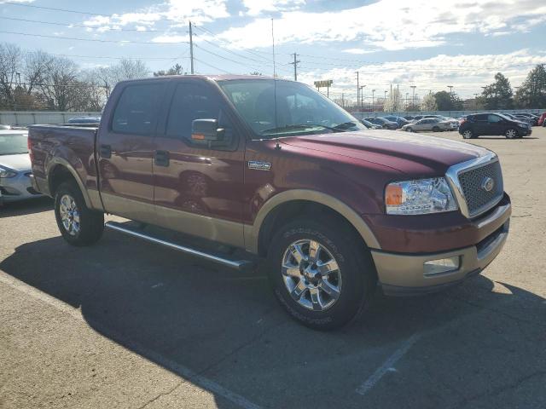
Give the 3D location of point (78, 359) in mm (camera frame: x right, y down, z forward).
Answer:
(-1398, 1110, 3338)

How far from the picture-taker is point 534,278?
4.63 m

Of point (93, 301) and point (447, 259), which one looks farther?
point (93, 301)

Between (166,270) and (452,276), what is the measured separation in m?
3.11

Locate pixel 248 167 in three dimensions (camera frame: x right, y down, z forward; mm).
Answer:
(-202, -308, 3861)

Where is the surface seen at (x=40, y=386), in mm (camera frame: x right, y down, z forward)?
(-1505, 1179, 3014)

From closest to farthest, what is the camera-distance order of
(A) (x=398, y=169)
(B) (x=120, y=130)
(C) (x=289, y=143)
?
(A) (x=398, y=169) → (C) (x=289, y=143) → (B) (x=120, y=130)

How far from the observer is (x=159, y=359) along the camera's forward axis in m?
3.31

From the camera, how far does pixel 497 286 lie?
4.45 meters

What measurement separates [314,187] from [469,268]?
4.08 ft

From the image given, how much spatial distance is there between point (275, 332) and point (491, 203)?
2.02m

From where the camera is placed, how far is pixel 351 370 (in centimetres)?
311

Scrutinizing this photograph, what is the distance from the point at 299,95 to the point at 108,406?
3361 millimetres

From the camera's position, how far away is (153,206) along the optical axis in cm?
477

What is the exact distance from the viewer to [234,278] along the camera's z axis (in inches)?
193

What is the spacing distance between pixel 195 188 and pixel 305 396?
215 cm

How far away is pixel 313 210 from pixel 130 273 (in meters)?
2.46

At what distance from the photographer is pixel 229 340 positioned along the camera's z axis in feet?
11.7

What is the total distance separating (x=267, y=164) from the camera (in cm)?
373

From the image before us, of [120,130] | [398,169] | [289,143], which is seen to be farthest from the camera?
[120,130]

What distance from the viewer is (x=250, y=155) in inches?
152

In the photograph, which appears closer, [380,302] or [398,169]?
[398,169]

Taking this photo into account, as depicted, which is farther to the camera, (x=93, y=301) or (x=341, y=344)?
(x=93, y=301)
